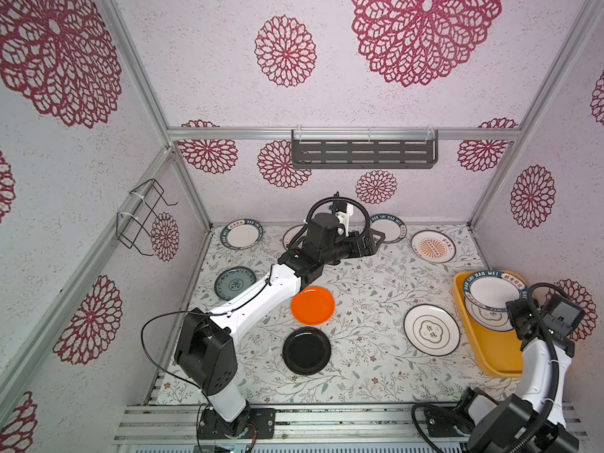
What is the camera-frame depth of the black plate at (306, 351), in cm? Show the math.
Physical size ≈ 14.9 cm
Edges: (282, 351), (331, 351)
Apparent size = 331 − 282 = 49 px
Focal length ≈ 280 px
Distance = focal length × physical size ÷ apparent size = 280 × 14.9 ÷ 49 = 85.1 cm
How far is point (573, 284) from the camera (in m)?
0.789
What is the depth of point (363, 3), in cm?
70.8
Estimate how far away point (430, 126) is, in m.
0.945
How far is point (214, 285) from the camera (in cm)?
102.4
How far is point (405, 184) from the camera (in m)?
1.148
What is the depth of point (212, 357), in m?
0.437
